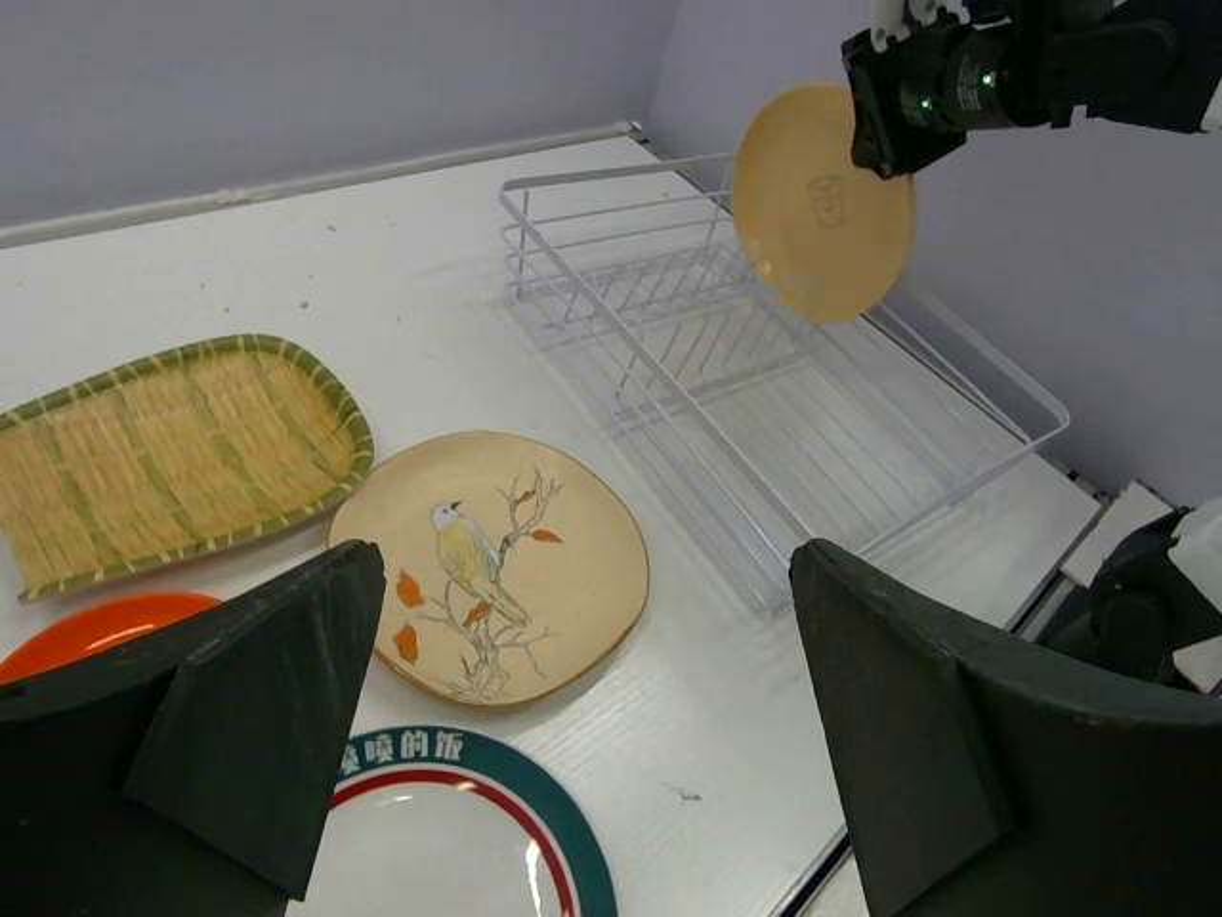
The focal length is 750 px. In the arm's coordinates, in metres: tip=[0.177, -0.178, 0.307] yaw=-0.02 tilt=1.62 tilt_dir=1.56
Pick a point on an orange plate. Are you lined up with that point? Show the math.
Orange plate: at (90, 631)
Where the gripper would land, going straight down: (460, 898)
Error right in the picture ≈ -0.210 m
Error up in the picture ≈ 0.114 m
Picture right, in the arm's axes = (cos(yaw), sin(yaw)) = (cos(-0.02), sin(-0.02)) = (1.000, -0.020)
Picture up, in the arm's axes = (-sin(yaw), cos(yaw)) = (0.020, 1.000)
Move = error right · picture right + error up · picture up = -0.210 · (1.000, -0.020) + 0.114 · (0.020, 1.000) = (-0.208, 0.118) m
Target = tip + move = (0.177, -0.178) + (-0.208, 0.118) = (-0.031, -0.060) m
Length of the move = √((-0.208)² + 0.118²) = 0.239 m
Lined up (within 0.02 m)? 0.239 ≥ 0.02, so no
